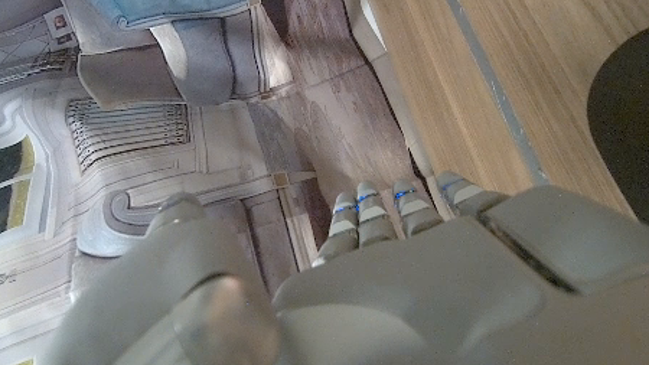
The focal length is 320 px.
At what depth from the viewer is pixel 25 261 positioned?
0.491 metres

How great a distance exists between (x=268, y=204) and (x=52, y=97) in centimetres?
42.9

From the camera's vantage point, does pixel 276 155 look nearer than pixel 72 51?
Yes

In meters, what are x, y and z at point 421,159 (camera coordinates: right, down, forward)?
(0.164, -0.037, 0.540)

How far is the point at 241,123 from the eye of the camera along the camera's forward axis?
561mm

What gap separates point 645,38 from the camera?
0.397 ft

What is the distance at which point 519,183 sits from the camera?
11.49 inches

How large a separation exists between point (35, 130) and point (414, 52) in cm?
64.4

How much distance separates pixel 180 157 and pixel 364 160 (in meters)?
0.297

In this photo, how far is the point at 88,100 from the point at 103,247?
251 millimetres

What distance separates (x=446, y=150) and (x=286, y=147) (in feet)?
0.843

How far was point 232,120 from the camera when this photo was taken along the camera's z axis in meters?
0.562

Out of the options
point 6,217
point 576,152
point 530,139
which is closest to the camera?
point 576,152

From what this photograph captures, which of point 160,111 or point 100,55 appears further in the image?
point 100,55

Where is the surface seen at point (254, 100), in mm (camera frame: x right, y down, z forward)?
(-134, -145, 603)

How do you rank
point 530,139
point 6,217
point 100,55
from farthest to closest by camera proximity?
point 100,55 → point 6,217 → point 530,139

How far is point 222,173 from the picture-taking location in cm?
49.6

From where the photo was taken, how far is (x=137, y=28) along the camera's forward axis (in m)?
0.616

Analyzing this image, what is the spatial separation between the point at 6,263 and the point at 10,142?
0.735ft

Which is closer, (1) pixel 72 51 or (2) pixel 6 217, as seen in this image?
(2) pixel 6 217

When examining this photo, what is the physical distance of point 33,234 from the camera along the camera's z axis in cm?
50.6

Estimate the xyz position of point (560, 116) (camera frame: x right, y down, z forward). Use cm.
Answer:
(15.9, -4.1, 21.6)

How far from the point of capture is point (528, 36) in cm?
22.1
